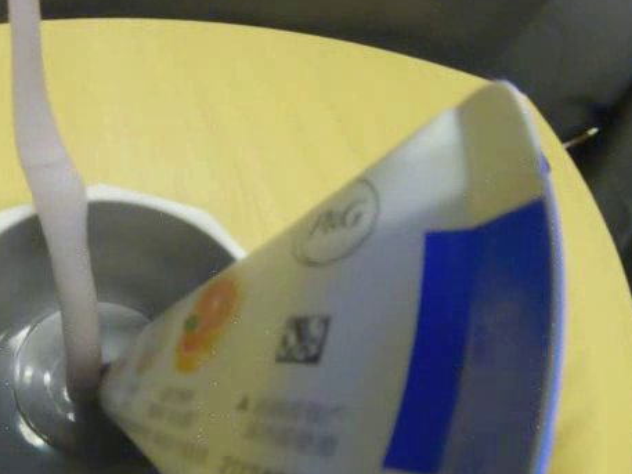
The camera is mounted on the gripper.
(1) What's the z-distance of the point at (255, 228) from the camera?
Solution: about 298 mm
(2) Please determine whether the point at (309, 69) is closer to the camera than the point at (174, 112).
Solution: no
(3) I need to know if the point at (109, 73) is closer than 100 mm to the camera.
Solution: no
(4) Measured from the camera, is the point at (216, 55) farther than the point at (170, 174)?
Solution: yes
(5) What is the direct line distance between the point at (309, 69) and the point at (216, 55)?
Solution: about 96 mm
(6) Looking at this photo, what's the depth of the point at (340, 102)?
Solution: about 420 mm
